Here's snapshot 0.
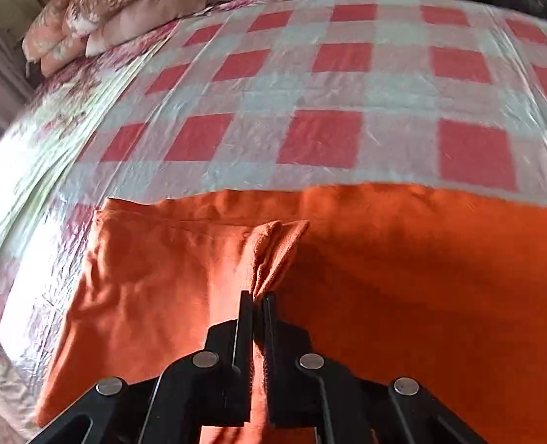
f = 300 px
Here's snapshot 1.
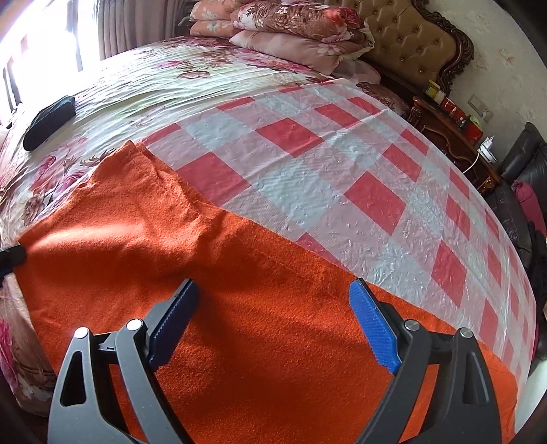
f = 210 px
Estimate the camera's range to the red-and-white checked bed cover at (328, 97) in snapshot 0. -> 23.9 cm or so.
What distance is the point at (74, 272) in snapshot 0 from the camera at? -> Estimated at 24.1 cm.
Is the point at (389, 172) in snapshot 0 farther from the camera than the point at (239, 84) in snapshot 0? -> No.
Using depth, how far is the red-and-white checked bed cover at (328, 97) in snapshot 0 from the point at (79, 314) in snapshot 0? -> About 25.9 cm, straight-line.
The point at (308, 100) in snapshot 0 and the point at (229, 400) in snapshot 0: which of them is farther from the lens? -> Looks like the point at (308, 100) in snapshot 0.
